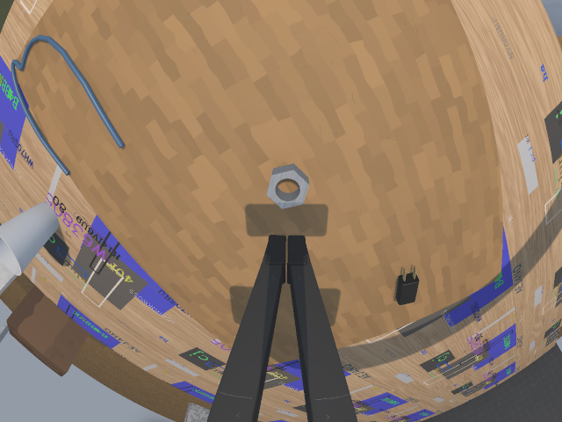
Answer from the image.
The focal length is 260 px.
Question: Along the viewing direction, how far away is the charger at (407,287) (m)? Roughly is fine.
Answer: About 0.26 meters.

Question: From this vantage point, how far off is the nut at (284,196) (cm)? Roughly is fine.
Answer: About 23 centimeters.

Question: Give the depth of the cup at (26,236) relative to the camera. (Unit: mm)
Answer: About 209 millimeters.

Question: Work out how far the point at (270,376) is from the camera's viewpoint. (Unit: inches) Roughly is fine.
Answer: About 17 inches.

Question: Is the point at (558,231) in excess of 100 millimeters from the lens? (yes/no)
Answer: Yes.

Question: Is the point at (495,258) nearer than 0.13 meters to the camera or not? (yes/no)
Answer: No.

